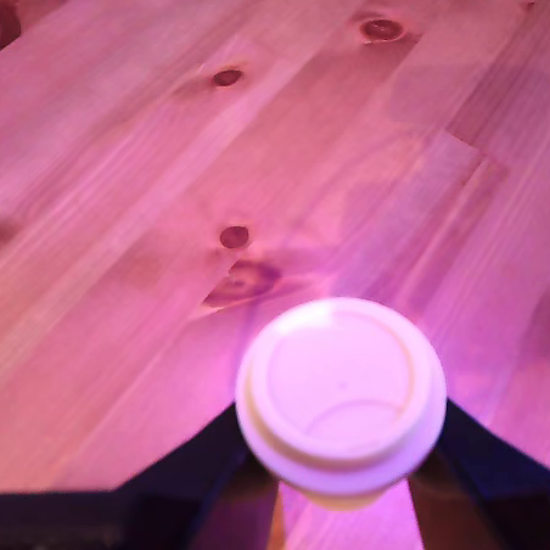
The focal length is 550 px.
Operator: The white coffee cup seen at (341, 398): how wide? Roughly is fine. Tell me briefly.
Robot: I'd say 3 centimeters.
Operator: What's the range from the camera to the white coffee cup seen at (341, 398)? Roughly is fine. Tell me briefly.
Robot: It's 8 centimeters away.
